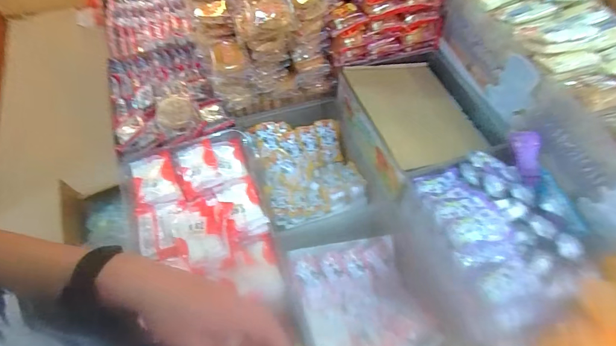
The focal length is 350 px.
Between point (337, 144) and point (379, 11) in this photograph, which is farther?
point (337, 144)

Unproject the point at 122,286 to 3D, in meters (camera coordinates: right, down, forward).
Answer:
(-0.193, 0.117, 0.367)

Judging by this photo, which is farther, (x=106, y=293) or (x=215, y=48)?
(x=215, y=48)

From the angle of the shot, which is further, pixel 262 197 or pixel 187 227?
pixel 262 197

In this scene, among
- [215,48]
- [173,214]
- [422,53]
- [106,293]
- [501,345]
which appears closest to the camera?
[106,293]

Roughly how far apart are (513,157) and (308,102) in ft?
1.476

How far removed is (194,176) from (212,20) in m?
0.327

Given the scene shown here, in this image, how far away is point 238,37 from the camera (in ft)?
2.313

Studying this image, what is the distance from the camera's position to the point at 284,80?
0.808 metres

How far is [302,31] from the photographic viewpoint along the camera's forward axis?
0.705 metres

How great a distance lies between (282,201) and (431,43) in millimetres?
500

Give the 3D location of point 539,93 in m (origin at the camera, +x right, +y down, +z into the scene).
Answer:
(0.390, -0.134, 0.598)

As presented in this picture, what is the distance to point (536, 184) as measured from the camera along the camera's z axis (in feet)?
2.104

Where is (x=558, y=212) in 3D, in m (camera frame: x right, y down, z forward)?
(0.414, 0.065, 0.586)

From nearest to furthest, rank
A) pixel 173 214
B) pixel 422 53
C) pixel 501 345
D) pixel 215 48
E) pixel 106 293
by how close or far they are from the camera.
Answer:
pixel 106 293, pixel 501 345, pixel 173 214, pixel 215 48, pixel 422 53

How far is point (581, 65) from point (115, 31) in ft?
3.792

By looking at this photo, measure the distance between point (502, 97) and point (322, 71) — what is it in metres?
0.369

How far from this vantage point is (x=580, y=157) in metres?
0.563

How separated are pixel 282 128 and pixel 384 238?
1.123 feet

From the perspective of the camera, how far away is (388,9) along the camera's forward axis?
0.717 metres

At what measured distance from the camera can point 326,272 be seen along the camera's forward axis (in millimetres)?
694

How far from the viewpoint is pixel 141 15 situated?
3.591ft

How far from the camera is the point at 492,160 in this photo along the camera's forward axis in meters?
0.632
